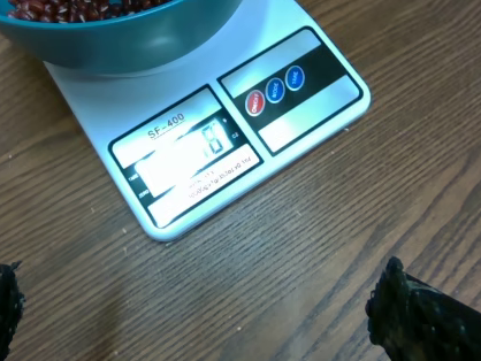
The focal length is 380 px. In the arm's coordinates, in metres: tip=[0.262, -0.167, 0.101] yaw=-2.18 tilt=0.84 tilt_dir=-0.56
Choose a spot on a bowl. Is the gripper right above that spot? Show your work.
Bowl: pixel (128, 44)
Spot straight below the gripper: (210, 297)
Offset right in the picture ≈ -0.031 m
Offset up in the picture ≈ 0.095 m
Picture right, in the arm's axes = (cos(yaw), sin(yaw)) = (cos(-2.18), sin(-2.18)) = (-0.572, -0.820)
Picture up, in the arm's axes = (-sin(yaw), cos(yaw)) = (0.820, -0.572)
Move = offset right · picture right + offset up · picture up = -0.031 · (-0.572, -0.820) + 0.095 · (0.820, -0.572) = (0.096, -0.029) m
Goal = tip + move = (0.262, -0.167) + (0.096, -0.029) = (0.358, -0.196) m
Length of the move = √(0.096² + (-0.029)²) = 0.100 m
Lined up (within 0.02 m)? 0.100 ≥ 0.02, so no
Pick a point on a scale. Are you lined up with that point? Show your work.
Scale: pixel (197, 124)
Spot straight below the gripper: (210, 297)
Offset right in the picture ≈ -0.006 m
Offset up in the picture ≈ 0.089 m
Picture right, in the arm's axes = (cos(yaw), sin(yaw)) = (cos(-2.18), sin(-2.18)) = (-0.572, -0.820)
Picture up, in the arm's axes = (-sin(yaw), cos(yaw)) = (0.820, -0.572)
Move = offset right · picture right + offset up · picture up = -0.006 · (-0.572, -0.820) + 0.089 · (0.820, -0.572) = (0.076, -0.046) m
Goal = tip + move = (0.262, -0.167) + (0.076, -0.046) = (0.338, -0.213) m
Length of the move = √(0.076² + (-0.046)²) = 0.089 m
Lined up (within 0.02 m)? 0.089 ≥ 0.02, so no
